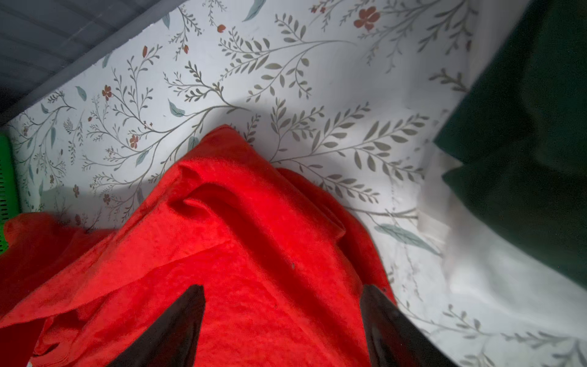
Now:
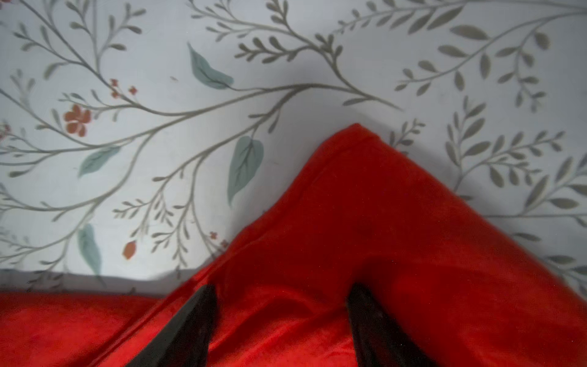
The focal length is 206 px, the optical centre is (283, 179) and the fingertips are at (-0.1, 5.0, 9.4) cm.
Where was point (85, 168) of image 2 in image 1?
[137, 162]
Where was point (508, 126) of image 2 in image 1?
[297, 108]
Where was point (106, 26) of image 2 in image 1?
[141, 98]
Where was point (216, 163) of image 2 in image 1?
[182, 151]
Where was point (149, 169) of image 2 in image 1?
[159, 159]
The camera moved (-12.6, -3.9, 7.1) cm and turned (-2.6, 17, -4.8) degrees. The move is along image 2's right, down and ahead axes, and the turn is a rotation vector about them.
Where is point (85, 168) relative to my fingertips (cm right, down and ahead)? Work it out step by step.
Same point in image 1: (137, 162)
Lens distortion: small
Without the rotation = (137, 162) rotated by (2.6, -17, 4.8) degrees = (18, 126)
Parallax in x = 18 - 85 = -67 px
Pixels from centre = 18 - 283 = -265 px
Depth = (focal length * move right - pixels from centre * move ahead) / parallax = (206 * (-12.6) - (-265) * 7.1) / (-67) = (-2595.6 - (-1881.5)) / (-67) = -714.1 / (-67) = 10.7 cm
Right of the camera = (x - centre x) * depth / focal length = (85 - 283) * 10.7 / 206 = -10.3 cm
Down from the camera = (y - centre y) * depth / focal length = (168 - 179) * 10.7 / 206 = -0.6 cm
Offset = (right, down, depth) - fingertips = (-10.3, -0.6, 10.7) - (-0.1, 5.0, 9.4) = (-10.2, -5.6, 1.3) cm
Between the fingers? no
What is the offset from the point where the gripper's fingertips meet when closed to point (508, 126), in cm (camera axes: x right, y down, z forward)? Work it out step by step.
Same point in image 1: (297, 108)
Lens distortion: small
Without the rotation = (297, 108) rotated by (2.6, -17, 4.8) degrees = (241, 95)
Parallax in x = 241 - 508 = -267 px
Pixels from centre = 241 - 283 = -42 px
Depth = (focal length * move right - pixels from centre * move ahead) / parallax = (206 * (-12.6) - (-42) * 7.1) / (-267) = (-2595.6 - (-298.2)) / (-267) = -2297.4 / (-267) = 8.6 cm
Right of the camera = (x - centre x) * depth / focal length = (508 - 283) * 8.6 / 206 = 9.4 cm
Down from the camera = (y - centre y) * depth / focal length = (126 - 179) * 8.6 / 206 = -2.2 cm
Offset = (right, down, depth) - fingertips = (9.4, -2.2, 8.6) - (-0.1, 5.0, 9.4) = (9.5, -7.2, -0.8) cm
Between the fingers? no
